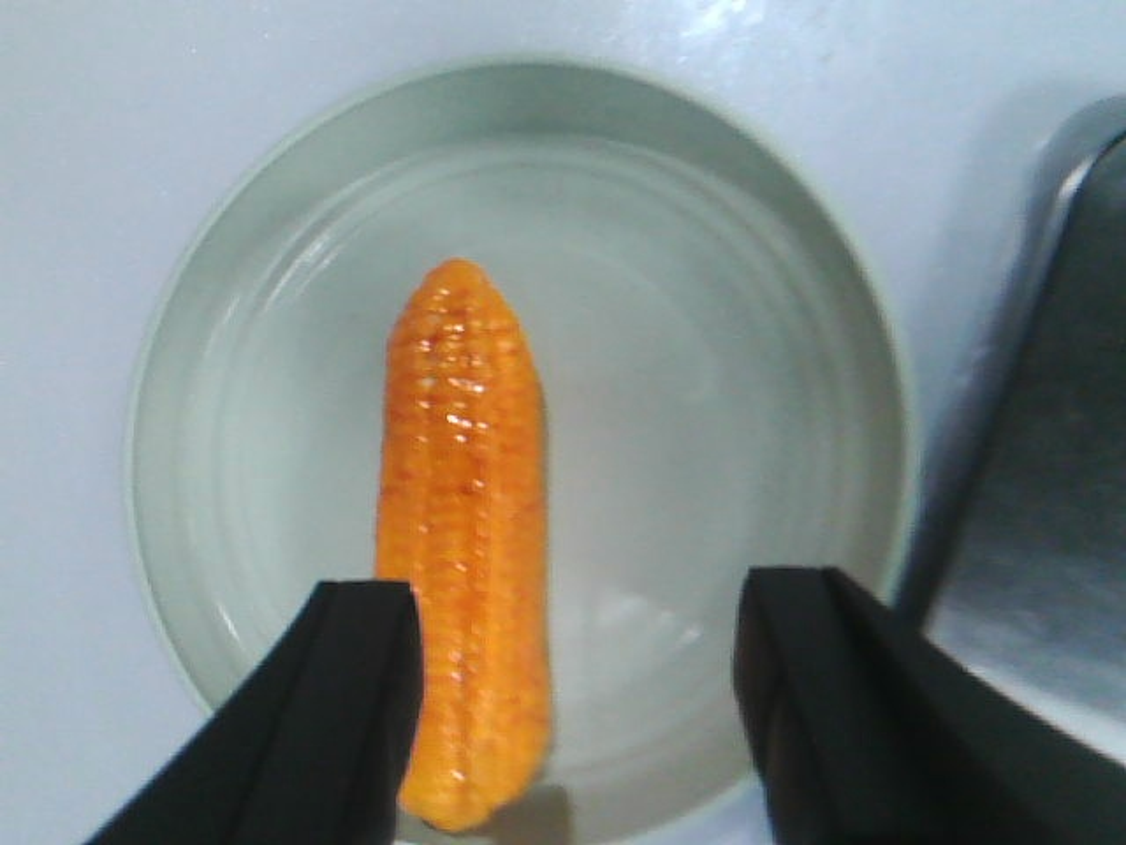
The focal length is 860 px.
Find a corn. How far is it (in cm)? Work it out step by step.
Location: (463, 520)
Endpoints: (376, 546), (543, 542)
Size in the image = √((543 − 376)² + (546 − 542)²) = 167 px
Real size ≈ 3.8 cm
Depth = focal length × real size / size in the image = 860 × 3.8 / 167 = 19.6 cm
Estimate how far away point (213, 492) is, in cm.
23.8
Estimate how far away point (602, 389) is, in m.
0.23
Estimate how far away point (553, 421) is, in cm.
22.7
